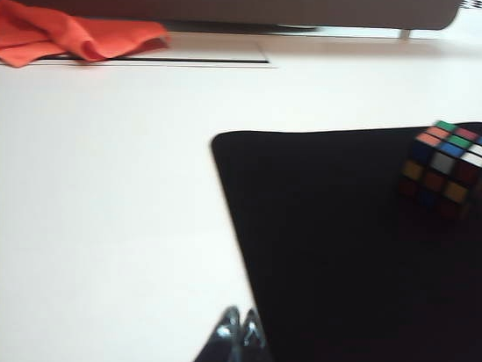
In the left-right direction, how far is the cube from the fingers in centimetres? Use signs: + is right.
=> 14.3
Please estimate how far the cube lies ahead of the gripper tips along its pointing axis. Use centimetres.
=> 21.7
